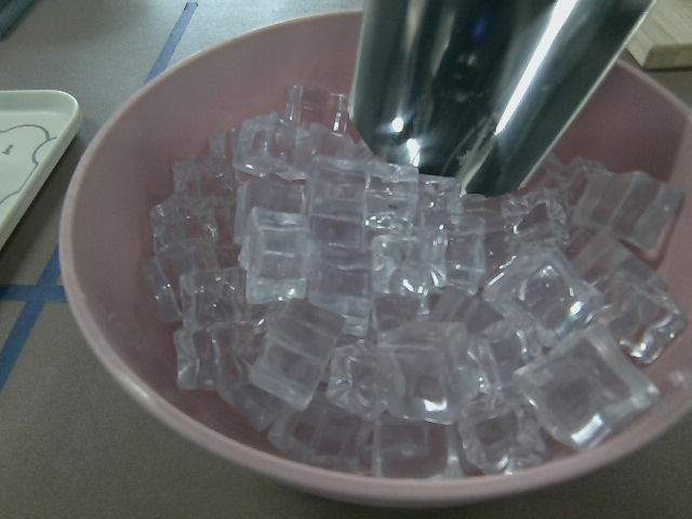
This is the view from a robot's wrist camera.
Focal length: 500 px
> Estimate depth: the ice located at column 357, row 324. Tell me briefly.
Around 15.9 centimeters.
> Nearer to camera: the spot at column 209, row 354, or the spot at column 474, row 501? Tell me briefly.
Going with the spot at column 474, row 501.
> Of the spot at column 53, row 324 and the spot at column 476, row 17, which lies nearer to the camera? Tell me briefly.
Should be the spot at column 476, row 17.
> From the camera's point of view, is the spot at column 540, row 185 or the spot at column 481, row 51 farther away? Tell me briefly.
The spot at column 540, row 185 lies farther out.
